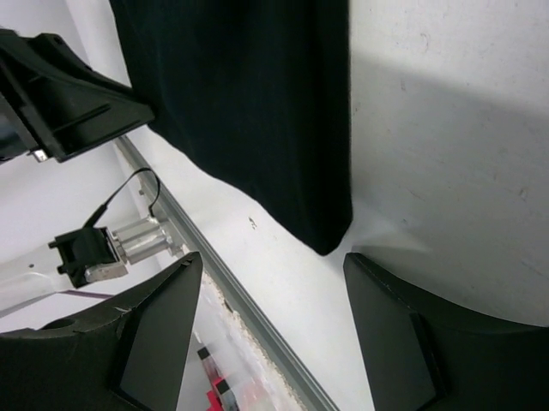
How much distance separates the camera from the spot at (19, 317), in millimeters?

830 mm.

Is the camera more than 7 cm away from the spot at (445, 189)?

Yes.

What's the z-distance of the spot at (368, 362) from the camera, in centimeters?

12.1 cm.

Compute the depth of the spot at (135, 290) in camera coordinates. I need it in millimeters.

101 mm.

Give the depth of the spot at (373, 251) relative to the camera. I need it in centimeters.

13.4 cm.

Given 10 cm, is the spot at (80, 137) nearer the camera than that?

No.

